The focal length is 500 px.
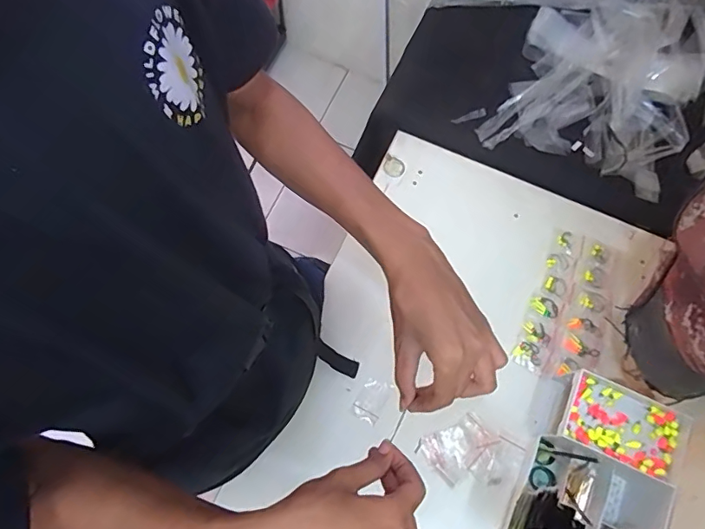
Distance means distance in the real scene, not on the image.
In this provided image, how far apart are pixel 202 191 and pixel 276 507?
22.1 centimetres

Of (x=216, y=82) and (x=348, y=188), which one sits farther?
(x=348, y=188)

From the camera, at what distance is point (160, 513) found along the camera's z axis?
1.163 ft

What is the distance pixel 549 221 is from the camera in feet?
2.586

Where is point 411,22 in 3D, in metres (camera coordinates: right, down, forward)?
(0.156, -0.643, 1.315)

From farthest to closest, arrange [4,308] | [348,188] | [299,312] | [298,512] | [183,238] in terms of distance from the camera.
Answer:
[299,312]
[348,188]
[298,512]
[183,238]
[4,308]

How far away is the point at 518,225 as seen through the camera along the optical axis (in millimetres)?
790

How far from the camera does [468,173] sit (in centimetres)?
80.8

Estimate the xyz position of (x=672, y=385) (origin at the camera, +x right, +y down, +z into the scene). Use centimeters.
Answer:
(37.6, 14.2, 58.4)

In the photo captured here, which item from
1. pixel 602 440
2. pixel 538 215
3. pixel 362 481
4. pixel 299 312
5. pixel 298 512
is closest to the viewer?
pixel 298 512

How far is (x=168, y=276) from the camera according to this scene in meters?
0.304

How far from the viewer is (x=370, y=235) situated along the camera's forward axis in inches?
16.64

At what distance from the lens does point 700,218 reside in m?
0.464

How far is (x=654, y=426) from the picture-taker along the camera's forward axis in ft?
2.028

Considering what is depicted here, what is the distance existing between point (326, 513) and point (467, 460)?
38.5cm

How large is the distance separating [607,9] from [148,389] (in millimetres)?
923

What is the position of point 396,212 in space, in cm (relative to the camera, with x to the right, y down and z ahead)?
(3.9, -4.6, 44.0)

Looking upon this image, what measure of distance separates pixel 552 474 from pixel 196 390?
507mm

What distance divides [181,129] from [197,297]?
0.112 m

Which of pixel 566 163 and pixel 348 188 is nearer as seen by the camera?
pixel 348 188

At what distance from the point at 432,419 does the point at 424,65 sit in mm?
579

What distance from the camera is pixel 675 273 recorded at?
55.2 cm
